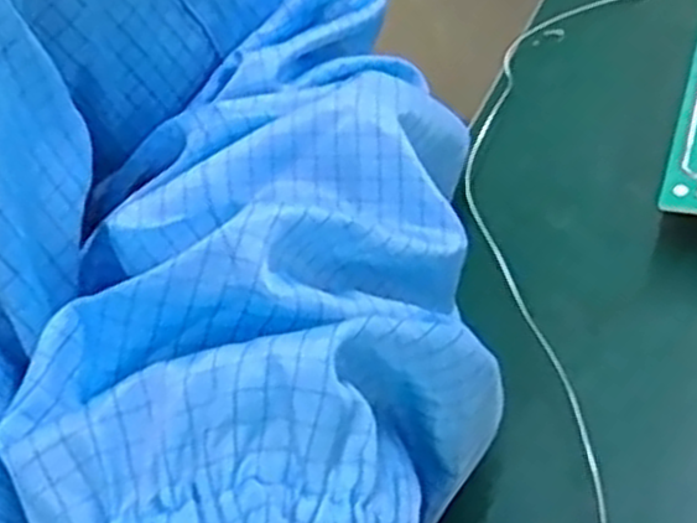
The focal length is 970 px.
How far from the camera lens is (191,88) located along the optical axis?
27.5 centimetres

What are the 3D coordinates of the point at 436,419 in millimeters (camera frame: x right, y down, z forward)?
(19, 34, 214)

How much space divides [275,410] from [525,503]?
3.63 inches

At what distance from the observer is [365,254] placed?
22.5 cm

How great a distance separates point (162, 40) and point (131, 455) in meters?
0.12

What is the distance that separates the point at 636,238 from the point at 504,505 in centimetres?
9.8

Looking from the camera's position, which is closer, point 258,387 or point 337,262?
point 258,387

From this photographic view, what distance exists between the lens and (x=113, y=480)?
184 mm

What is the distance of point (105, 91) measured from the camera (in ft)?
0.82

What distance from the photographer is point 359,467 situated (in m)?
0.18

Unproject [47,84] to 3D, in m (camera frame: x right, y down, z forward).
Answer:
(-0.062, -0.037, 0.210)

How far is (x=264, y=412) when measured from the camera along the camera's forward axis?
7.10 inches

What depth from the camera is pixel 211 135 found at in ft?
0.81

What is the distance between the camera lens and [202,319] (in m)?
0.20

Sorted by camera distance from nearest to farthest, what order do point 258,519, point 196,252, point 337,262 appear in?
point 258,519 → point 196,252 → point 337,262

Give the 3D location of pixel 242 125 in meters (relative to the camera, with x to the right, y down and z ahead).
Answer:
(-0.026, -0.034, 0.246)

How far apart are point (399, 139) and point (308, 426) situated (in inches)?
3.49

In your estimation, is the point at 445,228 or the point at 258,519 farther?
the point at 445,228

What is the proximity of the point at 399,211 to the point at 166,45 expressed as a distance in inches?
3.08

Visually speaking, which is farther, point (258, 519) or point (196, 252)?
point (196, 252)

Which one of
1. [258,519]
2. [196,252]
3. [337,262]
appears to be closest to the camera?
[258,519]

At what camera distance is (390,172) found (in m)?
0.24

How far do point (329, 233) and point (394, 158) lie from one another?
0.121ft
